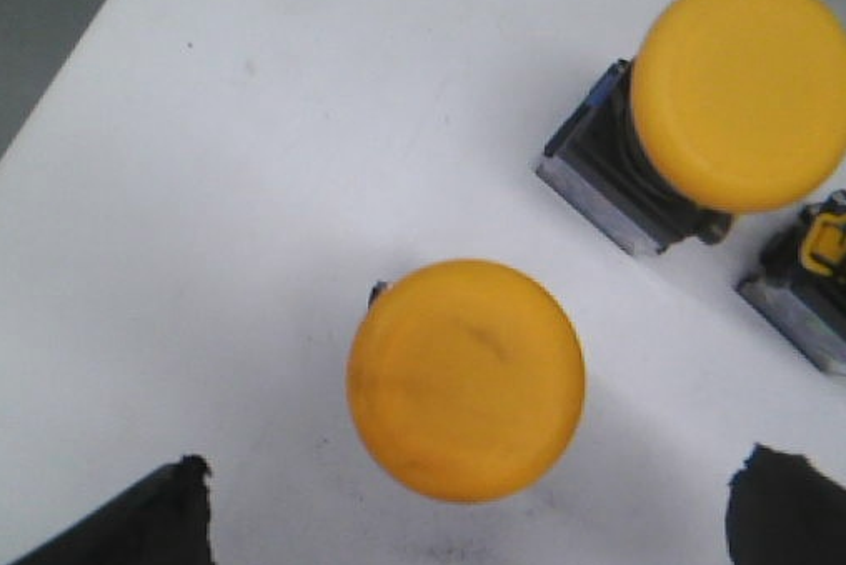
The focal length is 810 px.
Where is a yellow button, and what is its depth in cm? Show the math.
Position in the image: (465, 380)
Edges: (466, 259), (466, 502)
Apparent span = 502 - 259 = 243 px
True span ~ 3.9 cm
Depth = focal length * true span / apparent span = 810 * 3.9 / 243 = 13.0 cm
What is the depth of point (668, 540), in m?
0.207
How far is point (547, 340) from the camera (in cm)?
13.0
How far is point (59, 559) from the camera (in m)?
0.081
